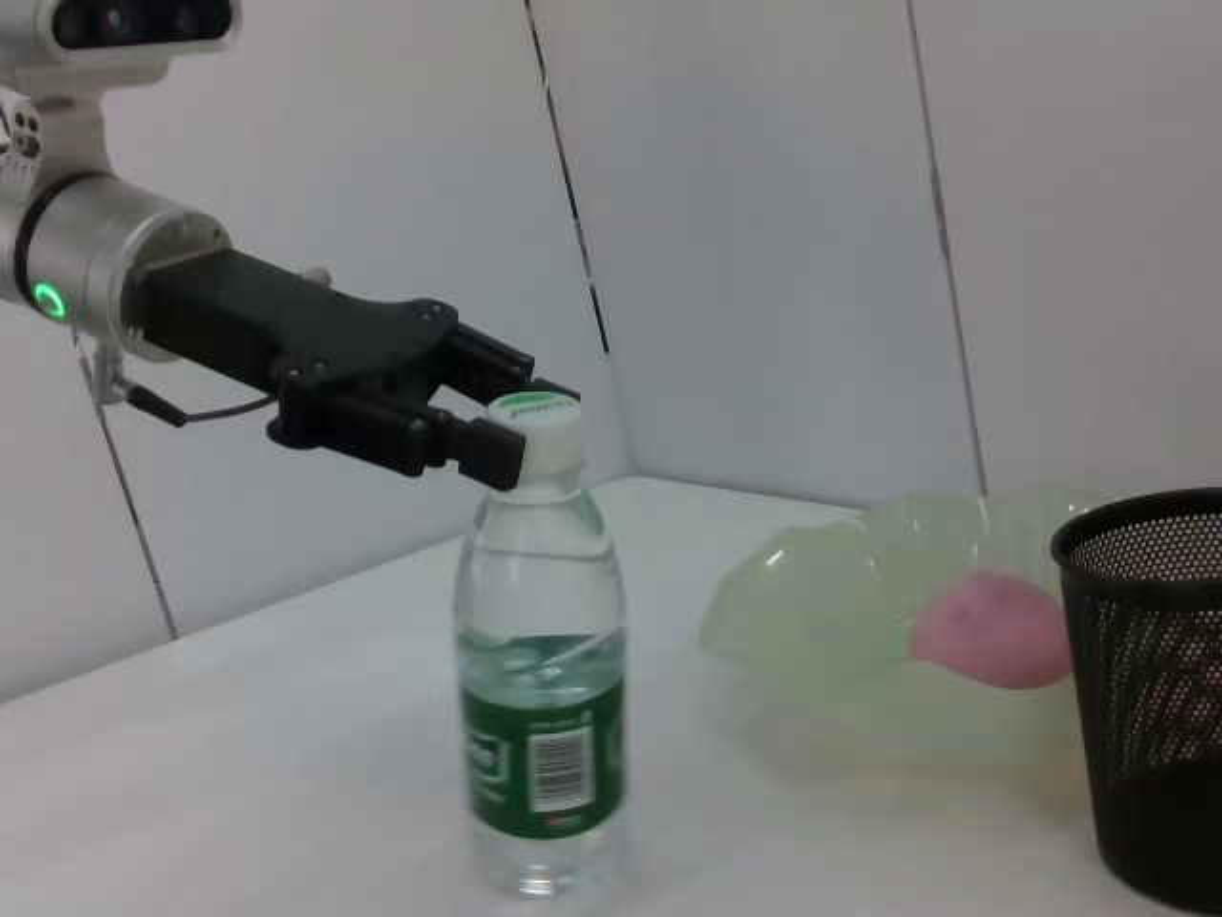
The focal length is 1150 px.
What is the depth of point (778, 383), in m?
0.825
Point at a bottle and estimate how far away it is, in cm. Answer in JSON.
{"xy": [541, 587], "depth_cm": 38.1}
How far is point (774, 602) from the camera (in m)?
0.539
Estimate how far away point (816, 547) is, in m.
0.564
